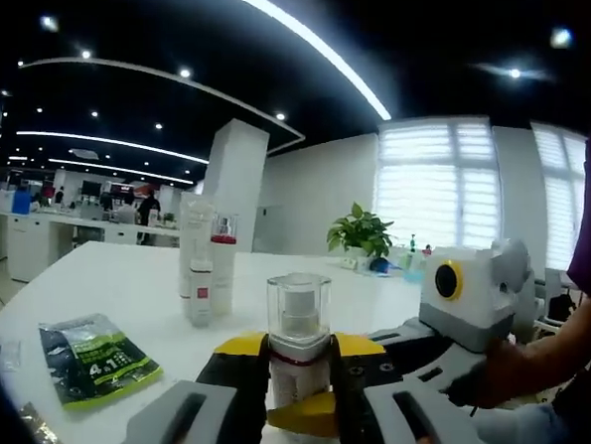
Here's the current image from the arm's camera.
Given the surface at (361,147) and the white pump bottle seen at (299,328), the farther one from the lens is the surface at (361,147).
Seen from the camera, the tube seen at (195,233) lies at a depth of 27.2 cm.
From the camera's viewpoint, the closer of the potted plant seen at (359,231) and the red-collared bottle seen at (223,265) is the red-collared bottle.
